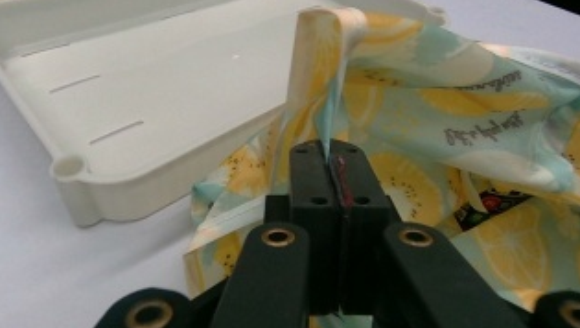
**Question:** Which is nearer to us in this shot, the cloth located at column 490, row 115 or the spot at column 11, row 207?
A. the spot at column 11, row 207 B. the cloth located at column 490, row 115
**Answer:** B.

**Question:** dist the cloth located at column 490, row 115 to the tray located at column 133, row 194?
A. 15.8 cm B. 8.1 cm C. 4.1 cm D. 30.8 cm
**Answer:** A.

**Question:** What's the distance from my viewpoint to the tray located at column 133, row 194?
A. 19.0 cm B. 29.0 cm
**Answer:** A.

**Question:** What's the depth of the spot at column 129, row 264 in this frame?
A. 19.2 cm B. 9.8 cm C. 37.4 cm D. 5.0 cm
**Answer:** A.

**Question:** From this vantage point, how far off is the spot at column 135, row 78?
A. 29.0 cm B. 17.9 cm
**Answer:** A.

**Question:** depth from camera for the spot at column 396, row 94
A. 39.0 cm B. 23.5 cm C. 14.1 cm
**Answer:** C.

